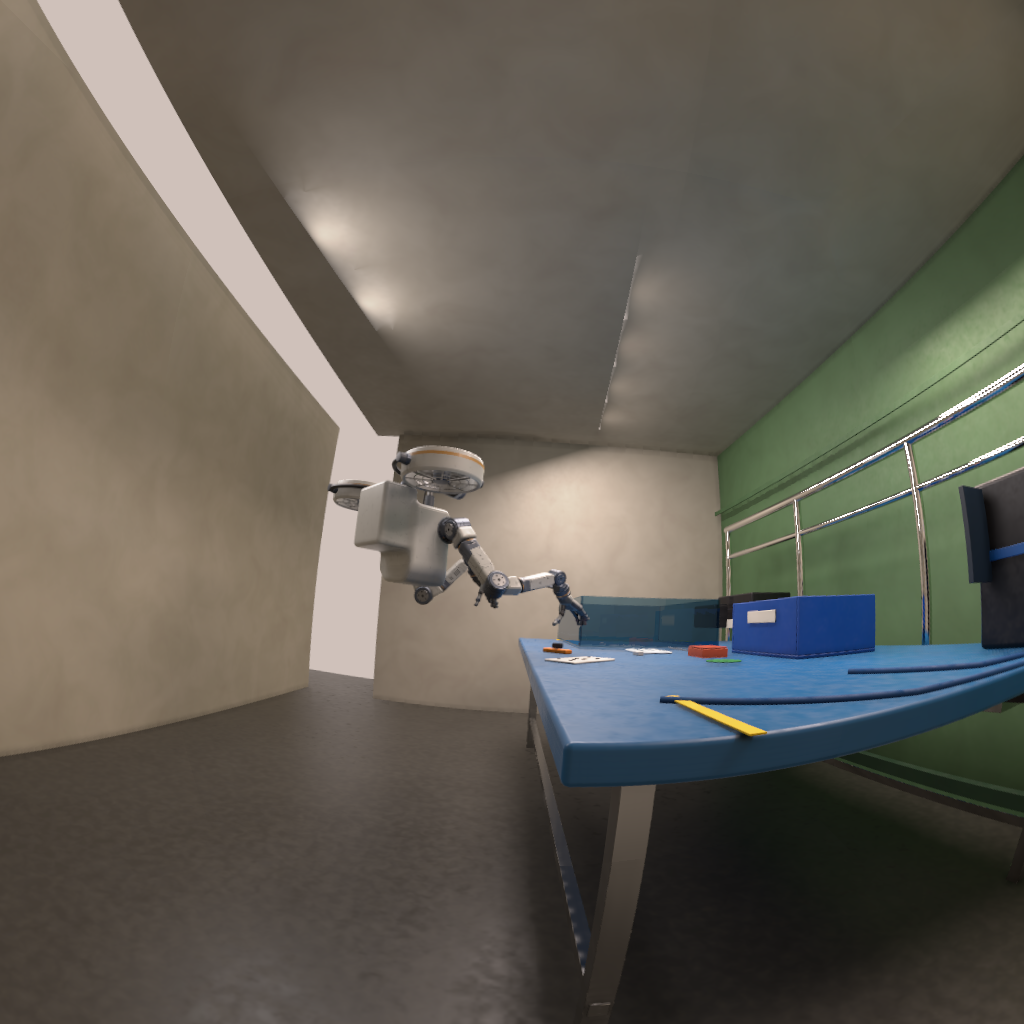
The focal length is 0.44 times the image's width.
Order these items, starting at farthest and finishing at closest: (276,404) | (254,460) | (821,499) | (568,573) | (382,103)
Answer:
(568,573) > (276,404) > (254,460) > (821,499) > (382,103)

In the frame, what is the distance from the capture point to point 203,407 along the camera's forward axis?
226.9 centimetres

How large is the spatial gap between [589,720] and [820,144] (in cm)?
212.7

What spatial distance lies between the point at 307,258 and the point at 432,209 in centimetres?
79.3

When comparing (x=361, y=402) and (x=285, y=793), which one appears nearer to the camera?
(x=285, y=793)

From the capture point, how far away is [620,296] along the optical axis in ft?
7.494

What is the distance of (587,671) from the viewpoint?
113.0cm

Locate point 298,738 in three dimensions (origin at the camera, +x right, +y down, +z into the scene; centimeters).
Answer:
(-130.0, 137.9, 230.6)

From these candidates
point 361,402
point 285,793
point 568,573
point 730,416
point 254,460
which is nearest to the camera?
point 285,793

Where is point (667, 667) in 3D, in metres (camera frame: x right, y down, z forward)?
(0.462, 0.462, 1.238)

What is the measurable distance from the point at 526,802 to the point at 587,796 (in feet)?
1.029

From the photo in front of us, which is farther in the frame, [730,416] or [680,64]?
[730,416]

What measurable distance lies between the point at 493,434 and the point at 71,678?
3.908 metres

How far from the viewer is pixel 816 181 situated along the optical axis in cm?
124.8

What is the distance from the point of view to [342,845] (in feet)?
3.924

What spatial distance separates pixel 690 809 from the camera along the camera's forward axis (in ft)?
5.372

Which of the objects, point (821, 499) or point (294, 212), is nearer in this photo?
point (294, 212)

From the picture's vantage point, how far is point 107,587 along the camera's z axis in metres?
1.546

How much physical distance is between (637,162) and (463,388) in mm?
2306

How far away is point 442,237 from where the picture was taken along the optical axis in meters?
1.927

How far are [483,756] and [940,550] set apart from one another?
279.7 cm

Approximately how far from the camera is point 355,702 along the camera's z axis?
3.591 m

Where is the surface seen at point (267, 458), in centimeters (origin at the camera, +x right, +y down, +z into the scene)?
(-188.8, -41.3, 313.0)
